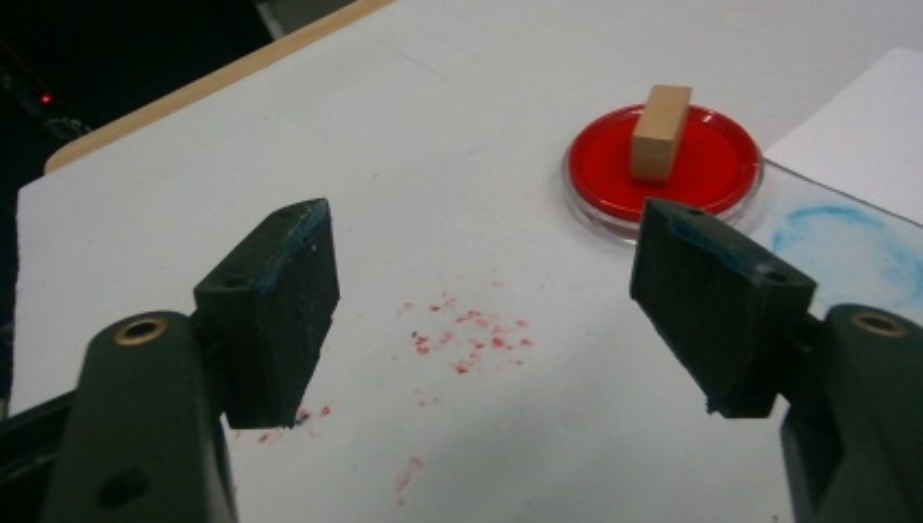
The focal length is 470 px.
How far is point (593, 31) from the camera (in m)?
0.306
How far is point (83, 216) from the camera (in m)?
0.294
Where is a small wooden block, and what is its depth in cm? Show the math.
Position in the image: (658, 129)
Endpoints: (644, 181), (671, 86)
Size in the image = √((671 - 644)² + (181 - 86)²) = 99 px
Actual size ≈ 4.0 cm
Depth = focal length × actual size / size in the image = 470 × 4.0 / 99 = 19.0 cm
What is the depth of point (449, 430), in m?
0.158
